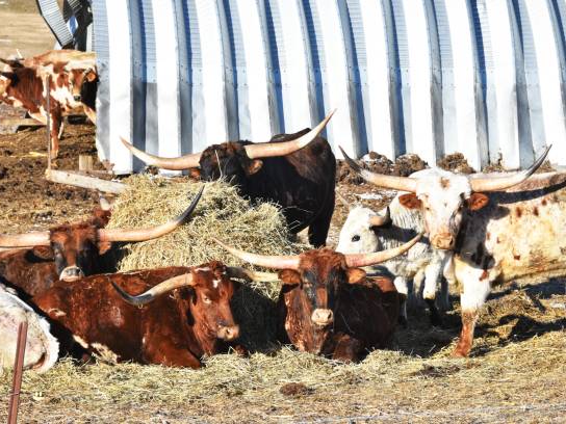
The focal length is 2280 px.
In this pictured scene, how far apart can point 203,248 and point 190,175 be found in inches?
131

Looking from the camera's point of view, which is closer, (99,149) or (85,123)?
(99,149)

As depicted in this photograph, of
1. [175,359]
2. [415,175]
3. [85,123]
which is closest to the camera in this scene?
[175,359]

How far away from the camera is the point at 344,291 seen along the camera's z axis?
17.4 meters

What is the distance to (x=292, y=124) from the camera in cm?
3039

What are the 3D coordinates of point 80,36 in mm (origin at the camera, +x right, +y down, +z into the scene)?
(-3362, -2912, 37847)

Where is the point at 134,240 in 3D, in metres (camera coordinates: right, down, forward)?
(-1.17, 0.23, 17.94)

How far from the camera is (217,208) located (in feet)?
61.3

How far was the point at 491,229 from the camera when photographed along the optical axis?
17889 millimetres

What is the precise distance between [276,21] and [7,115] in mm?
8784

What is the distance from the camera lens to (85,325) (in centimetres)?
1627

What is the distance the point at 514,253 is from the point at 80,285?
3.51 m

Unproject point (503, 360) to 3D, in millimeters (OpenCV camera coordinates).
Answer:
(1592, 1073, 16483)

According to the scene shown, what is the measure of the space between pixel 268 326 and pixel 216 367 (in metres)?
1.98

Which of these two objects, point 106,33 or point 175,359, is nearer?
point 175,359

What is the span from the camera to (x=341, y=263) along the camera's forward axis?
16625 millimetres

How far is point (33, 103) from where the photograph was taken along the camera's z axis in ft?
116

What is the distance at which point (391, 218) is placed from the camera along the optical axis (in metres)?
20.0

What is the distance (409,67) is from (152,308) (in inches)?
607

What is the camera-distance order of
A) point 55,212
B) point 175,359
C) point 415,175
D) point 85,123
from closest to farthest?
point 175,359 → point 415,175 → point 55,212 → point 85,123

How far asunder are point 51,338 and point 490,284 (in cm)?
400

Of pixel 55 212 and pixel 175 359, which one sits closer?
pixel 175 359

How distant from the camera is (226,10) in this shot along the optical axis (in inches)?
1221
